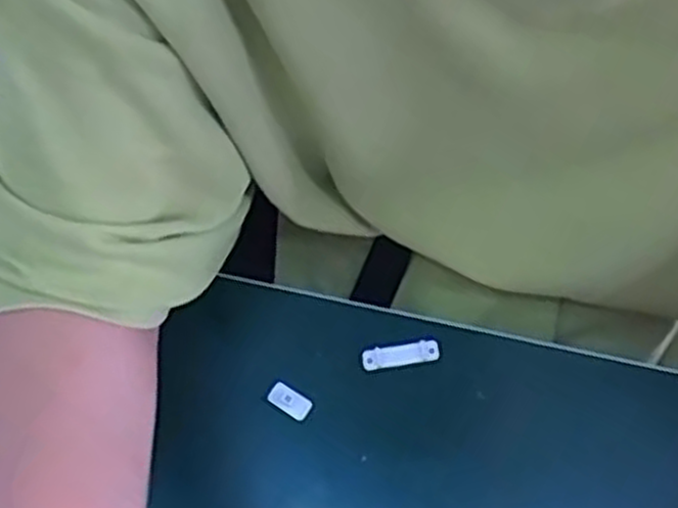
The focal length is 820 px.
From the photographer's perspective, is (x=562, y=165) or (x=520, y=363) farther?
(x=520, y=363)

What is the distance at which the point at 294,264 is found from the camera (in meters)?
0.495

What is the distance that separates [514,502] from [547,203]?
0.468 feet

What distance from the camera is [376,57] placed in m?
0.300

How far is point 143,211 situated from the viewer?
326mm

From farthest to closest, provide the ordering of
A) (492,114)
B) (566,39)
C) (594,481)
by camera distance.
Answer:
(594,481)
(492,114)
(566,39)

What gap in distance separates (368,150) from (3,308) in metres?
0.156

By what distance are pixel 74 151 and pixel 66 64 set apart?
3.2 cm

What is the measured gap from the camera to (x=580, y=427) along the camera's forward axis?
38.4 cm

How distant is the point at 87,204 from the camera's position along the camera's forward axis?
0.309 metres

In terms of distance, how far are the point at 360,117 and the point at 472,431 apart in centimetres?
16.4

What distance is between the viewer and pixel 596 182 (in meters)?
0.321

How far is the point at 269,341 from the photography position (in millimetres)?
407

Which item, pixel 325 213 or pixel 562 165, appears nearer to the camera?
pixel 562 165

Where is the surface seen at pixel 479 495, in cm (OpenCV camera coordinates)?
(6.6, 11.4, 38.0)

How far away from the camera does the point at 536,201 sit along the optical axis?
34.5cm

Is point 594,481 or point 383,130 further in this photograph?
point 594,481

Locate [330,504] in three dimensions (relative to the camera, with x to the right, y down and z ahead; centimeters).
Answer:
(-0.4, 11.8, 38.5)

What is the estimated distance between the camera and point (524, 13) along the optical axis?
0.881ft

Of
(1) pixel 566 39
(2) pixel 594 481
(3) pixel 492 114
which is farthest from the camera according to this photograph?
(2) pixel 594 481

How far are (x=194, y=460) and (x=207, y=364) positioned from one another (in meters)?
0.045

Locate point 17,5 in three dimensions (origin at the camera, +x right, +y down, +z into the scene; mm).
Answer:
(-99, -77, 267)

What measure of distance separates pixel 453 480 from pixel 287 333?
0.107m
